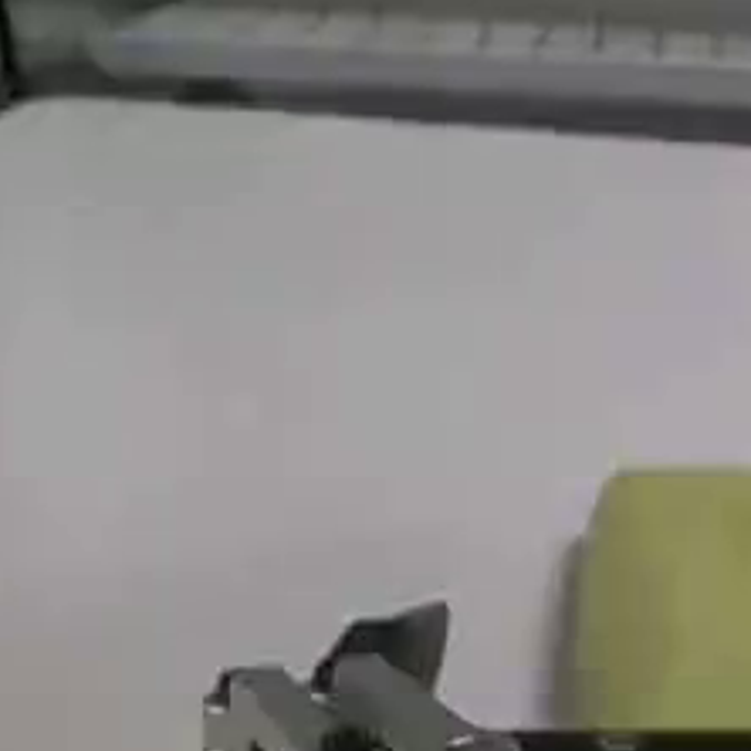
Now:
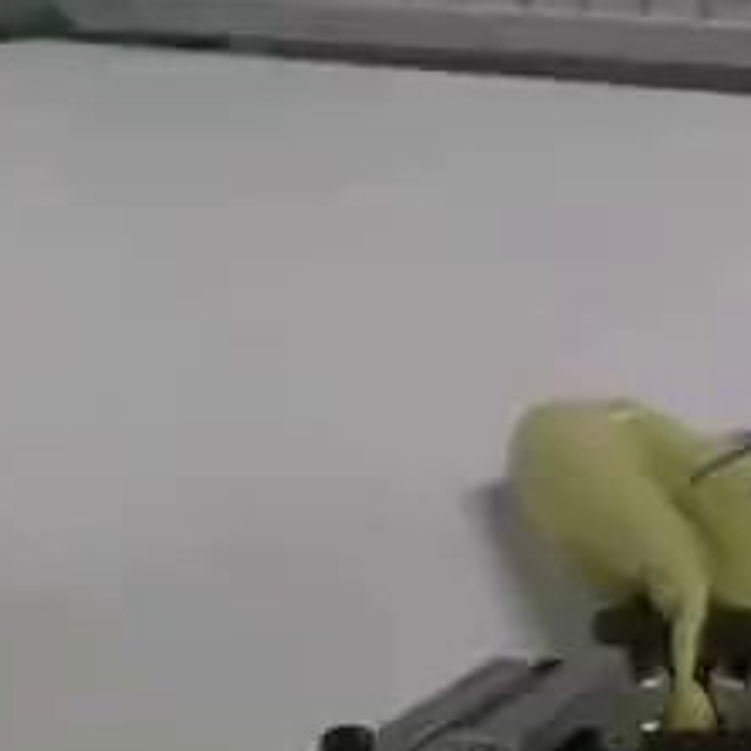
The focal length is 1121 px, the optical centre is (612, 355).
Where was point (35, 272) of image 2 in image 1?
[83, 334]
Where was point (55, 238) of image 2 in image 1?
[101, 299]
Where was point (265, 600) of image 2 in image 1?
[311, 660]
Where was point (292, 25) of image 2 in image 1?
[315, 67]
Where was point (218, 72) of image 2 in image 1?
[249, 128]
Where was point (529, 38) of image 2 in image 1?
[545, 79]
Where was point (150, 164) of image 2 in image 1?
[187, 223]
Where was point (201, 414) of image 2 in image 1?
[245, 476]
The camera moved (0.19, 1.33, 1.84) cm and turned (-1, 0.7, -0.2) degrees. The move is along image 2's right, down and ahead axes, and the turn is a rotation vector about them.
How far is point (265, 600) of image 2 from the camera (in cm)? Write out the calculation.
In image 1: (311, 660)
Lens distortion: small
With the camera's turn undone = (311, 660) rotated by (1, -0.7, 0.2) degrees = (297, 639)
Parallax in y = 639 − 600 = 39 px
Pixels from centre = 639 − 355 = 284 px
Depth = (focal length × move down − pixels from centre × move ahead) ÷ parallax = (1121 × 1.33 − 284 × 1.84) ÷ 39 = (1490.93 − 522.56) ÷ 39 = 968.37 ÷ 39 = 24.8 cm
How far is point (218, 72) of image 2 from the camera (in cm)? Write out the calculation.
In image 1: (249, 128)
Lens distortion: small
With the camera's turn undone = (249, 128) rotated by (1, -0.7, 0.2) degrees = (233, 105)
Parallax in y = 105 − 72 = 33 px
Pixels from centre = 105 − 355 = -250 px
Depth = (focal length × move down − pixels from centre × move ahead) ÷ parallax = (1121 × 1.33 − (-250) × 1.84) ÷ 33 = (1490.93 − (-460)) ÷ 33 = 1950.93 ÷ 33 = 59.1 cm
